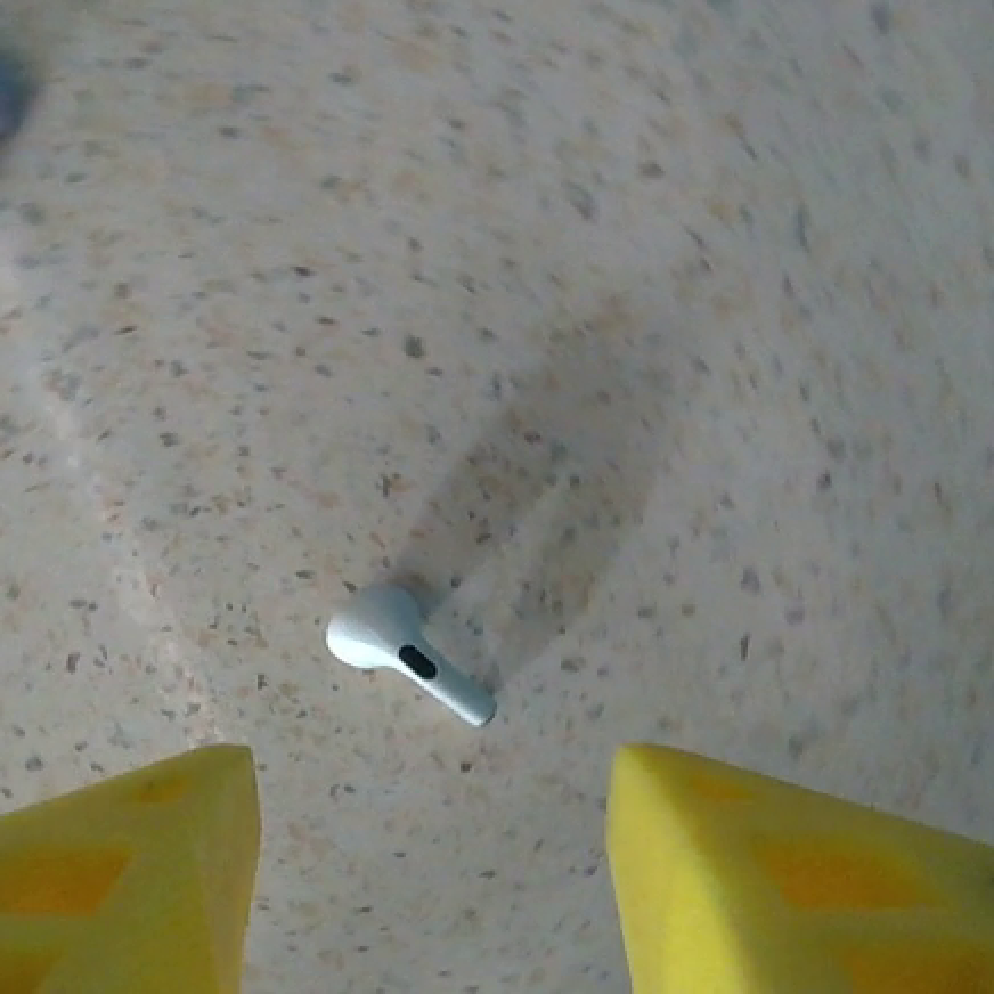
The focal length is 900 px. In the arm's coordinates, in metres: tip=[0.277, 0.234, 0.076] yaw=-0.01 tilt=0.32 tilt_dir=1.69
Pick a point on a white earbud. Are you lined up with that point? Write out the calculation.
White earbud: pixel (377, 628)
Where the gripper would land: (446, 598)
Gap right in the image ≈ -0.012 m
Gap up in the image ≈ -0.001 m
Image right, in the arm's axes = (cos(yaw), sin(yaw)) = (cos(-0.01), sin(-0.01)) = (1.000, -0.010)
Image up, in the arm's axes = (-sin(yaw), cos(yaw)) = (0.010, 1.000)
Move = gap right × image right + gap up × image up = -0.012 × (1.000, -0.010) + (-0.001) × (0.010, 1.000) = (-0.012, -0.001) m
Target = tip + move = (0.277, 0.234) + (-0.012, -0.001) = (0.265, 0.233) m
Length of the move = √((-0.012)² + (-0.001)²) = 0.012 m
Lined up (within 0.02 m)? 0.012 < 0.02, so yes
